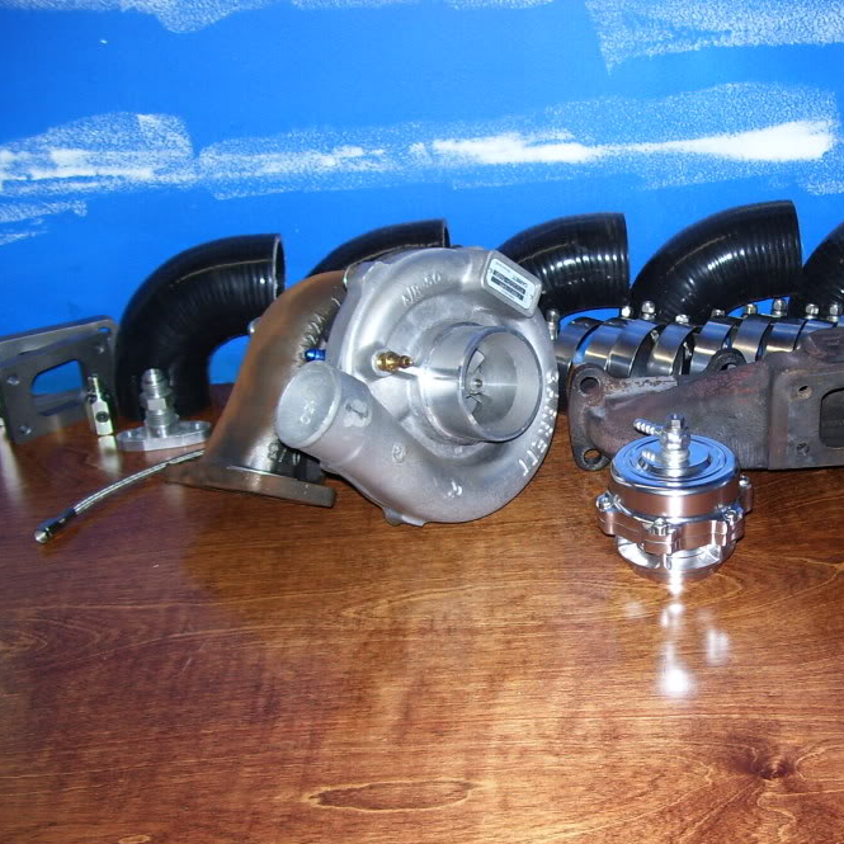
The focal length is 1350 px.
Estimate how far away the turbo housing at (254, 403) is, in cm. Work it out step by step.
Edge pixels: (316, 274), (315, 506)
Physical size ≈ 16.3 cm
Size in pixels = √((316 − 315)² + (506 − 274)²) = 232 px
Depth = focal length × physical size ÷ size in pixels = 1350 × 16.3 ÷ 232 = 94.8 cm
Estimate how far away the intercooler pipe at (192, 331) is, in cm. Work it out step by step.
Edge pixels: (249, 234), (128, 420)
Physical size ≈ 17.3 cm
Size in pixels = √((249 − 128)² + (420 − 234)²) = 222 px
Depth = focal length × physical size ÷ size in pixels = 1350 × 17.3 ÷ 222 = 105.2 cm
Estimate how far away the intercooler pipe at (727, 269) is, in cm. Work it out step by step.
Edge pixels: (630, 291), (801, 240)
Physical size ≈ 14.7 cm
Size in pixels = √((801 − 630)² + (291 − 240)²) = 178 px
Depth = focal length × physical size ÷ size in pixels = 1350 × 14.7 ÷ 178 = 111.5 cm
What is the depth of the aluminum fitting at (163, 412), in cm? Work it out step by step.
Edge pixels: (117, 434), (208, 433)
Physical size ≈ 6.9 cm
Size in pixels = √((208 − 117)² + (434 − 433)²) = 91 px
Depth = focal length × physical size ÷ size in pixels = 1350 × 6.9 ÷ 91 = 102.4 cm
